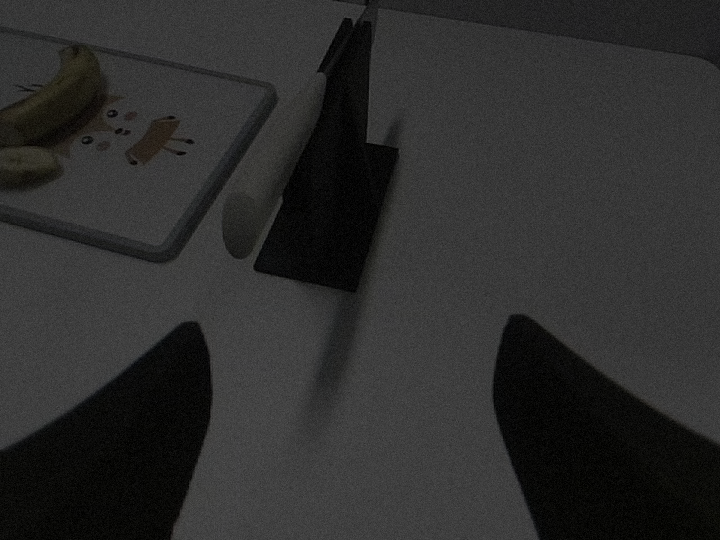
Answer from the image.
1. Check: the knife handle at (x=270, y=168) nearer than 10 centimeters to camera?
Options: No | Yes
No
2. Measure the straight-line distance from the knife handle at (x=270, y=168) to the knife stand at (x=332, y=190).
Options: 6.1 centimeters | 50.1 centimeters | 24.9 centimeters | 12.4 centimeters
12.4 centimeters
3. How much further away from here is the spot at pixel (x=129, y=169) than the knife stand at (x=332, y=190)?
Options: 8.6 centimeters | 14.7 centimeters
8.6 centimeters
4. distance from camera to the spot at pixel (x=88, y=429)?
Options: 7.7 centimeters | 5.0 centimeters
7.7 centimeters
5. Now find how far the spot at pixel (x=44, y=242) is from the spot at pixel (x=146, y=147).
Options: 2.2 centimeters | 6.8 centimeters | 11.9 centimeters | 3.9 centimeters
11.9 centimeters
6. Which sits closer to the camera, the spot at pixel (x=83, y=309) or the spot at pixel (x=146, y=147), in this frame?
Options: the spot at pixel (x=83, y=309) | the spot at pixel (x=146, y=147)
the spot at pixel (x=83, y=309)
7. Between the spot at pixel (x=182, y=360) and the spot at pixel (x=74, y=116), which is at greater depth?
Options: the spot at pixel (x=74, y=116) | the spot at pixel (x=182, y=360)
the spot at pixel (x=74, y=116)
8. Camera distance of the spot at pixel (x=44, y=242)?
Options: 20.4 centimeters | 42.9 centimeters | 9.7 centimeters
42.9 centimeters
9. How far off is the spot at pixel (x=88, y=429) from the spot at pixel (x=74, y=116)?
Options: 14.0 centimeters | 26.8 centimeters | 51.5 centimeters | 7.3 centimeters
51.5 centimeters
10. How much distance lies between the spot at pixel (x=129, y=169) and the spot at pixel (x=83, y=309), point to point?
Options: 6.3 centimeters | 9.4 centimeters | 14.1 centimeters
14.1 centimeters
